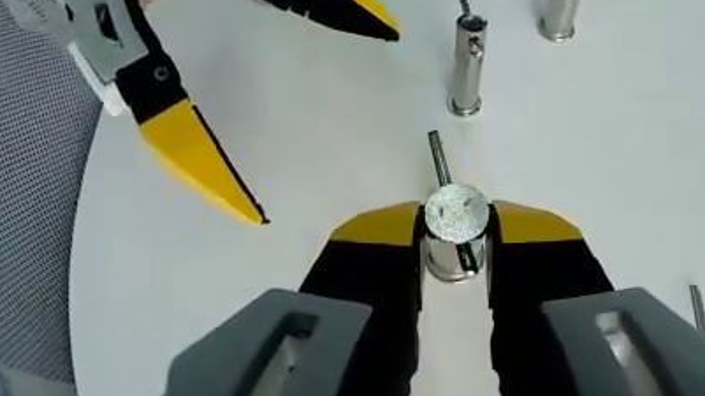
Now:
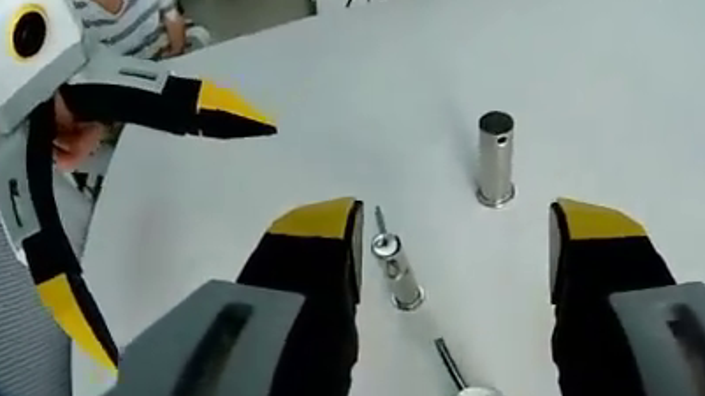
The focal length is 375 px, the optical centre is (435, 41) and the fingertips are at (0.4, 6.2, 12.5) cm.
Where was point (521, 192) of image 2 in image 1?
[577, 37]
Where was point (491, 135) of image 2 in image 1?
out of view
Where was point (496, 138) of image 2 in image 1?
out of view
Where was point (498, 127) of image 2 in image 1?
out of view
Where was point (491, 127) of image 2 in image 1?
out of view
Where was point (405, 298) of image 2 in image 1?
[462, 102]
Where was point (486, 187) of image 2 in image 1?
[549, 18]
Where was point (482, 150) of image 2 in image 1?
out of view
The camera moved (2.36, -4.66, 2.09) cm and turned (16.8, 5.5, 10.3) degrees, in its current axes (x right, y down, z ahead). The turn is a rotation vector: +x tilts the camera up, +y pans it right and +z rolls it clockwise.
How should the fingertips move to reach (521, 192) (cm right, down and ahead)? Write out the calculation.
Same point in image 1: (577, 37)
Lens distortion: too large to triangulate
Estimated depth ≈ 23.0 cm
Right of the camera ≈ 5.7 cm
Down from the camera ≈ 10.0 cm
From the fingertips = (right, down, depth) - fingertips = (5.7, 10.0, 23.0) - (0.4, 6.2, 12.5) = (5.3, 3.8, 10.5) cm
Is that point where the fingertips would close? no
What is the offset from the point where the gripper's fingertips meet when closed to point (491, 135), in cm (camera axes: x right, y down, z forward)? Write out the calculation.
Same point in image 1: out of view, so can't triangulate
Estimated depth ≈ 19.5 cm
Right of the camera ≈ 3.0 cm
Down from the camera ≈ 5.1 cm
From the fingertips = (right, down, depth) - fingertips = (3.0, 5.1, 19.5) - (0.4, 6.2, 12.5) = (2.6, -1.1, 7.0) cm
Is that point where the fingertips would close? no
